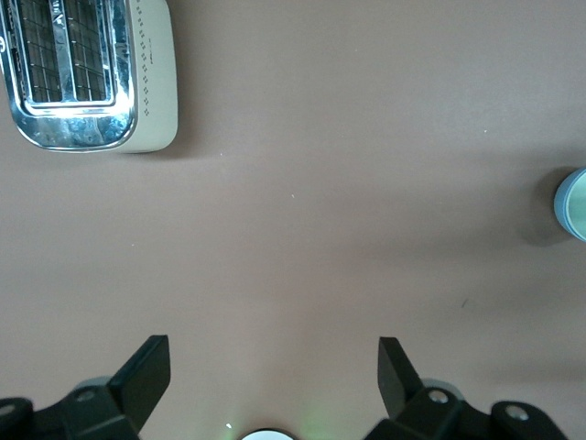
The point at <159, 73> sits 489 millimeters from the camera.
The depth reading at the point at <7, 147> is 596 millimeters.
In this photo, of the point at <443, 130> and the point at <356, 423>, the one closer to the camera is the point at <443, 130>.
